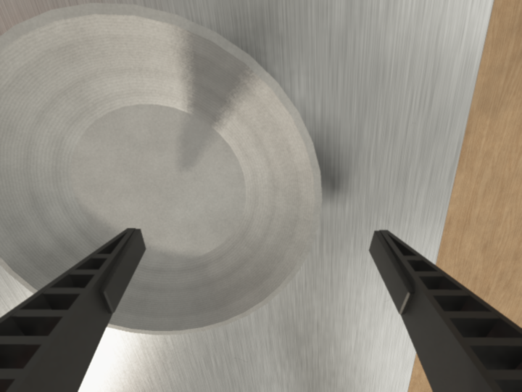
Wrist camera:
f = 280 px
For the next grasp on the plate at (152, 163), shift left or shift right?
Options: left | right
left
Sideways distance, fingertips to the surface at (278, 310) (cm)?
1.3 centimeters right
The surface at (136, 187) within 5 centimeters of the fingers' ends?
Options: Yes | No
No
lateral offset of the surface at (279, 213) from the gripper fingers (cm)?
1.0 centimeters right
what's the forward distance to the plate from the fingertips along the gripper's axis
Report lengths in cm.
2.3 centimeters
